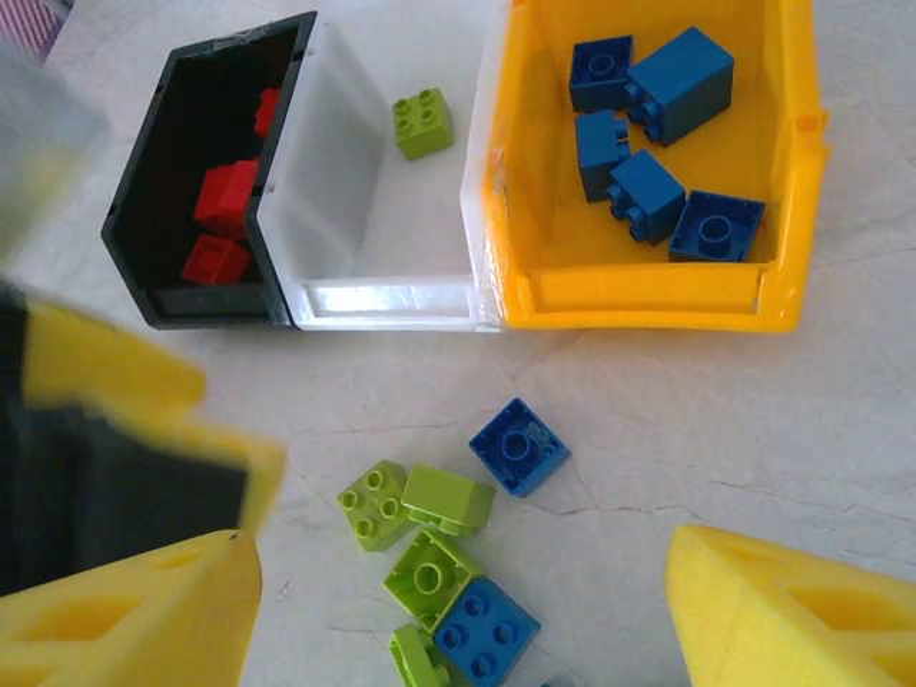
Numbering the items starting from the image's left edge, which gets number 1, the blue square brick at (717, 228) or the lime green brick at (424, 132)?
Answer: The lime green brick
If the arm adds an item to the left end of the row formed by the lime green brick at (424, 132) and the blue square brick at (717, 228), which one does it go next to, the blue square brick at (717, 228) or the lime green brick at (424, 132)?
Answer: The lime green brick
